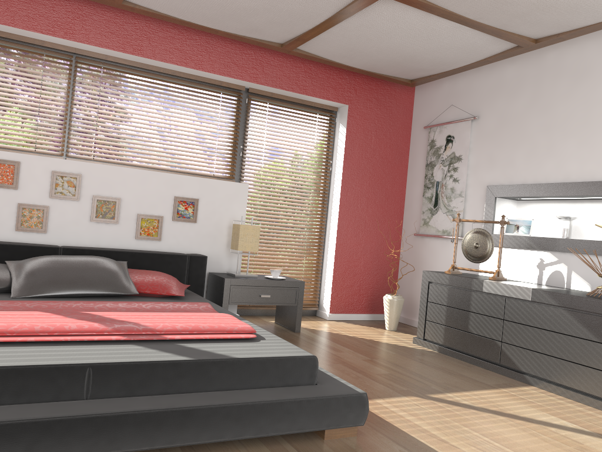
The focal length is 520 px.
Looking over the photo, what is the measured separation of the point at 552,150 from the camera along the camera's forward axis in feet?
13.0

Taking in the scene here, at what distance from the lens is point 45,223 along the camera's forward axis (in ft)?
12.4

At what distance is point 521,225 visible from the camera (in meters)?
4.30

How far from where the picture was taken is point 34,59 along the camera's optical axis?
4025 mm

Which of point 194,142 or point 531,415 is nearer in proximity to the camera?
point 531,415

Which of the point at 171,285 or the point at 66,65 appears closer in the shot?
the point at 171,285

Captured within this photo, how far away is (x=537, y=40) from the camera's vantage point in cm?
382

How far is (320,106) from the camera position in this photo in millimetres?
5123

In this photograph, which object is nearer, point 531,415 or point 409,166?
point 531,415

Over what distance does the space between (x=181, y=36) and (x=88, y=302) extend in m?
2.50

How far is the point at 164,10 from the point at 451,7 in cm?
206

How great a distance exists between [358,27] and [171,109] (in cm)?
176

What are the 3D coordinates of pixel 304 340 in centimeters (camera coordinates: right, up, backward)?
(3, -88, -402)

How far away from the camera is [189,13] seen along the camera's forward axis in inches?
150

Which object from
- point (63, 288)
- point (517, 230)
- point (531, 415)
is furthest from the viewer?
point (517, 230)

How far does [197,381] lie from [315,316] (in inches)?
129

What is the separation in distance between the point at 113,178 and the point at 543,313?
3.19 m

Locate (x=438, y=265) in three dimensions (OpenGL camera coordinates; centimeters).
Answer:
(130, -38, -494)

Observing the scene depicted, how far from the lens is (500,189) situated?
434 cm

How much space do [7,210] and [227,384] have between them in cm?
252

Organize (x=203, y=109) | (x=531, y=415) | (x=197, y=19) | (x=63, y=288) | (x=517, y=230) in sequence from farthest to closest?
1. (x=203, y=109)
2. (x=517, y=230)
3. (x=197, y=19)
4. (x=63, y=288)
5. (x=531, y=415)

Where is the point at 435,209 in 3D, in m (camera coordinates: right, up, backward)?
(1.30, 0.16, -5.01)

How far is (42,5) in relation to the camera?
151 inches
